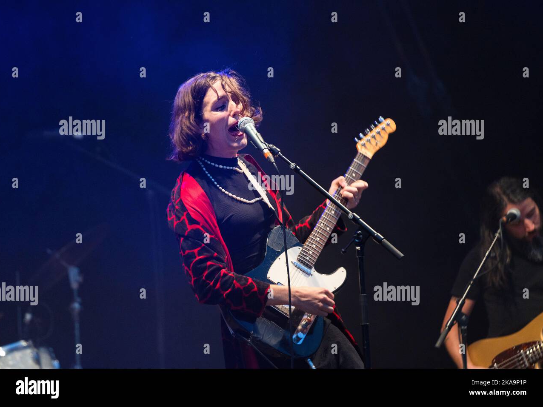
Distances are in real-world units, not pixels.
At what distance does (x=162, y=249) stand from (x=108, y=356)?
2.24 feet

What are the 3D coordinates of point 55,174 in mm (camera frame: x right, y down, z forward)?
(-1275, -173, 3552)

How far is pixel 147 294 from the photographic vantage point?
3.56 meters

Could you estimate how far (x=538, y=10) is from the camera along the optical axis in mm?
3687

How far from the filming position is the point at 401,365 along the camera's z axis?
11.9 feet

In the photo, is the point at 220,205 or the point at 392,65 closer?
the point at 220,205

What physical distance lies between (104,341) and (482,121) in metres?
2.62

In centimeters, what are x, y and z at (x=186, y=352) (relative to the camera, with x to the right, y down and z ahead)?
(-50, 88, 356)

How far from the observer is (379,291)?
12.1 ft

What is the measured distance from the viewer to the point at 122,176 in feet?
11.7

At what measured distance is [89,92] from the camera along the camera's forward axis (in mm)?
3548

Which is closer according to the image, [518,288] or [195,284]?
[195,284]

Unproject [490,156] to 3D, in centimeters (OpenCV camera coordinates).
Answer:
(134, -29, 369)

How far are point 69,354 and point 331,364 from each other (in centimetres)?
160

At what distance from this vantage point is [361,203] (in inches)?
146

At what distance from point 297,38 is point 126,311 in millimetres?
1921

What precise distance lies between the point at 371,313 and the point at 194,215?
1.45m

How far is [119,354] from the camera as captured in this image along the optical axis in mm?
3497

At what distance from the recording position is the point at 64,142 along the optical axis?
3.55 metres

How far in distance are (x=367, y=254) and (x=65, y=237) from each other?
182 cm
